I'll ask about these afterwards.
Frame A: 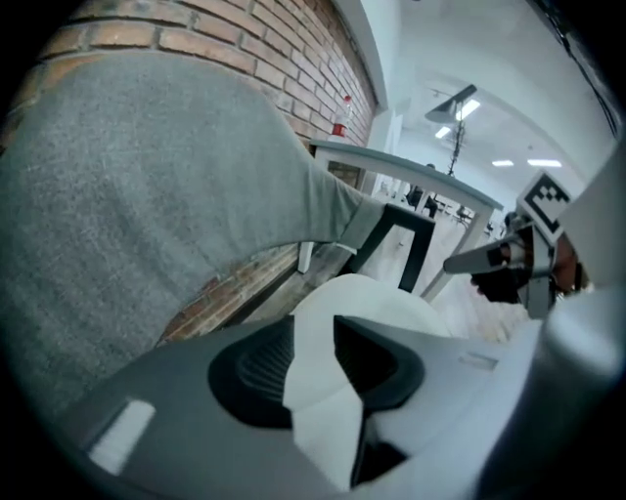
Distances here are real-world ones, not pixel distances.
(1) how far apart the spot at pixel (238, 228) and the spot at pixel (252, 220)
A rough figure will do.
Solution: Roughly 2 centimetres in a straight line.
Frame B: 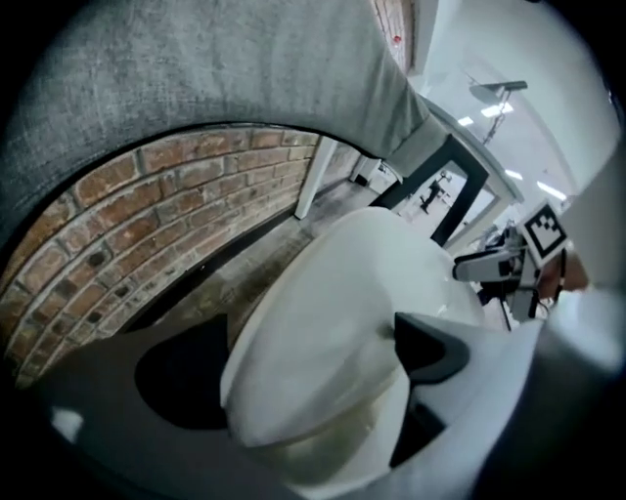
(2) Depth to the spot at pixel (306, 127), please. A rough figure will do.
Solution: It's 13 centimetres away.
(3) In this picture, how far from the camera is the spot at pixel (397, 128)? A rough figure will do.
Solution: Estimated at 16 centimetres.
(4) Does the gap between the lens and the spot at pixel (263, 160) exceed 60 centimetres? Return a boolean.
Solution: False
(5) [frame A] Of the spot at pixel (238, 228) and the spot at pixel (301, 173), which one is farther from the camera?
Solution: It would be the spot at pixel (301, 173).
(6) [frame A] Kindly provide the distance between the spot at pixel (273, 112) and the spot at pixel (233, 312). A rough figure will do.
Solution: Looks like 66 centimetres.
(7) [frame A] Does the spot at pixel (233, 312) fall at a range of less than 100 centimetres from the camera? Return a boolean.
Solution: True
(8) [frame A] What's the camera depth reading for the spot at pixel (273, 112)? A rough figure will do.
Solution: It's roughly 16 centimetres from the lens.
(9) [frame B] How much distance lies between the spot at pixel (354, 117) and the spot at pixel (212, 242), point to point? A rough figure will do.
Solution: Looks like 48 centimetres.
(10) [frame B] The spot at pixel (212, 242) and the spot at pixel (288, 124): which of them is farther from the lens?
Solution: It's the spot at pixel (212, 242).
